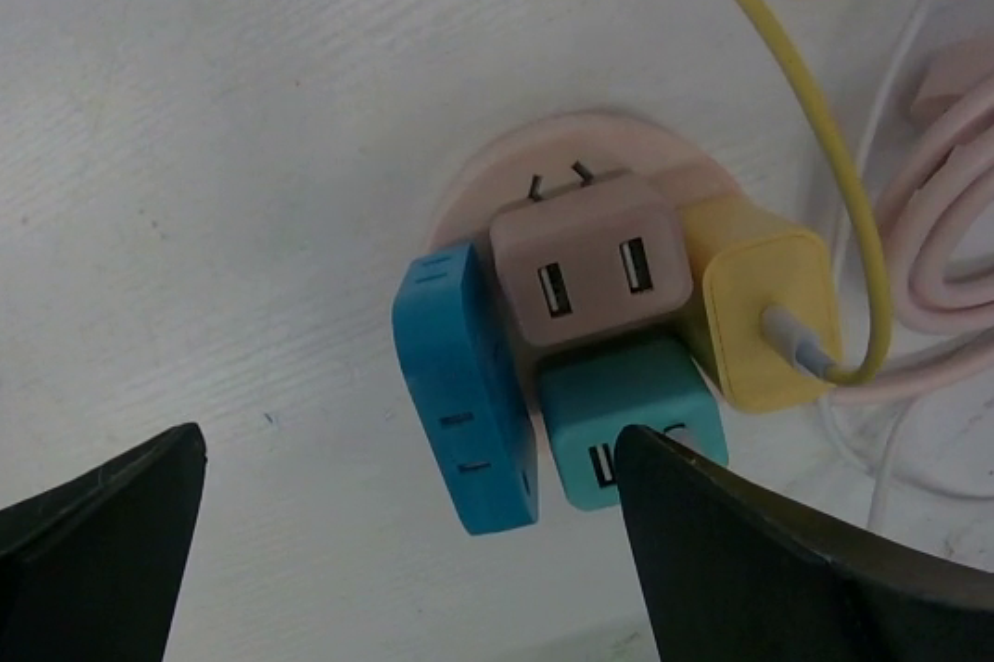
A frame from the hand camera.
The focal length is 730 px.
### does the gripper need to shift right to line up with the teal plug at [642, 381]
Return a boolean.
True

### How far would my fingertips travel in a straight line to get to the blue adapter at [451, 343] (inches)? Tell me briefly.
About 0.9in straight-line.

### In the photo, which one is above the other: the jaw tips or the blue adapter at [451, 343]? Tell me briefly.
The blue adapter at [451, 343] appears above the jaw tips in the photo.

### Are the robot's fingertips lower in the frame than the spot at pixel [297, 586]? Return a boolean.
False.

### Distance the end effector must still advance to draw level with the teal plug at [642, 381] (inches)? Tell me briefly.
It's 1.1in.

